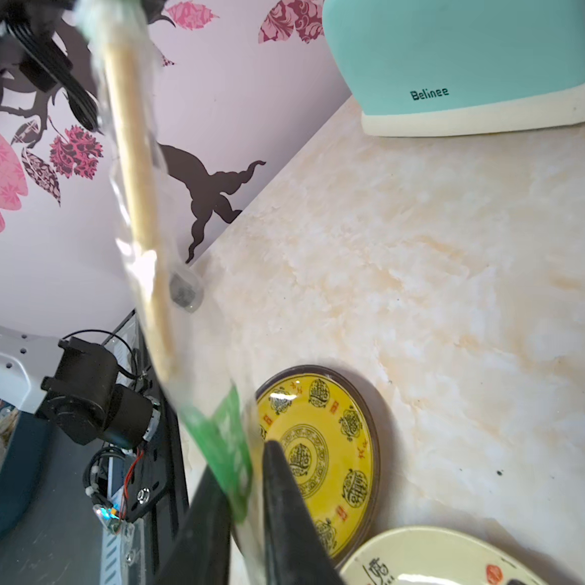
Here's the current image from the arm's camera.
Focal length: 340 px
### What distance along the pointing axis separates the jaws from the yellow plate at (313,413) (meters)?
0.158 meters.

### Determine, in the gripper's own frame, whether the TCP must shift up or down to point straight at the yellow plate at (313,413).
Down.

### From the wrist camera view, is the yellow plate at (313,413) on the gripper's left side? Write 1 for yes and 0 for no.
0

